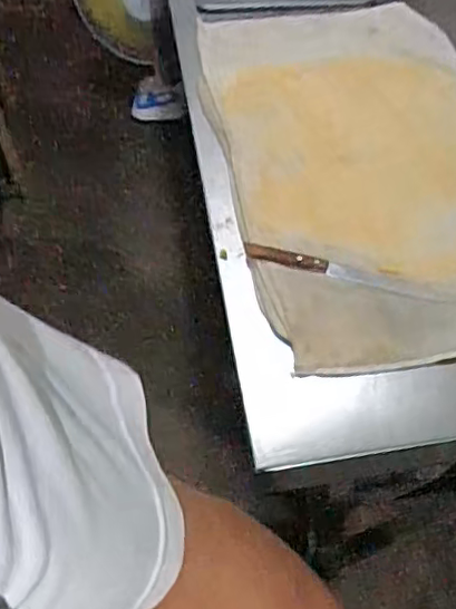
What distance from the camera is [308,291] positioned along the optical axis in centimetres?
81.7

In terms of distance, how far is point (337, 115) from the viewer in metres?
1.11

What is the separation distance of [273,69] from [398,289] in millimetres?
563

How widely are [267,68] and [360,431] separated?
0.72 metres

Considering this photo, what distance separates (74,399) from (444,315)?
59.5cm

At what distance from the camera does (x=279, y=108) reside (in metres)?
1.13

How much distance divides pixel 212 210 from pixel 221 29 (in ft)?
1.62

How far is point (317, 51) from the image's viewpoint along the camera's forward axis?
1.23 meters

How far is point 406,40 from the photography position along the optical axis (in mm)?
1213

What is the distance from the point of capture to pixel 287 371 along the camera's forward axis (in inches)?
28.79

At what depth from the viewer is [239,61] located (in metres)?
1.28

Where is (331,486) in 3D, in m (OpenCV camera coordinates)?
(0.115, 0.202, 0.682)

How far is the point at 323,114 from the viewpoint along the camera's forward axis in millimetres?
1107

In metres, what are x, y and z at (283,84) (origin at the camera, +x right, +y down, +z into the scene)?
(0.102, -0.358, 1.178)

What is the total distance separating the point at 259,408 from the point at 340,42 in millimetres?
774

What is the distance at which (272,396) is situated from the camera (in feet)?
2.42

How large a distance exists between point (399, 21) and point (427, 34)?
53 mm

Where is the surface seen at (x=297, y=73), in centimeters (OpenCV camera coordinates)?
(12.6, -38.0, 118.8)
